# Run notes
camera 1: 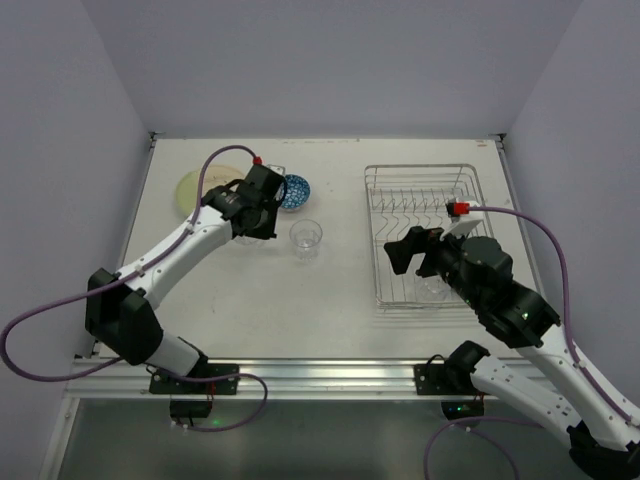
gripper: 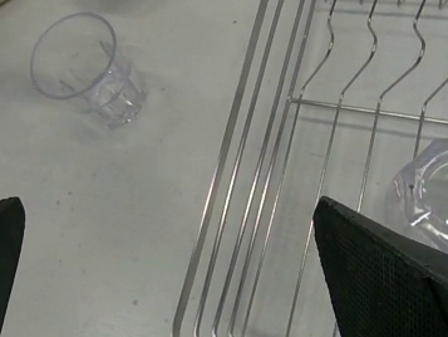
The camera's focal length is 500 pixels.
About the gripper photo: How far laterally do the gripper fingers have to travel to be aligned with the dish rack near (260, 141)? 7.9 centimetres right
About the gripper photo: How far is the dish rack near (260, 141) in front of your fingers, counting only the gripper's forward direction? 18.7 centimetres
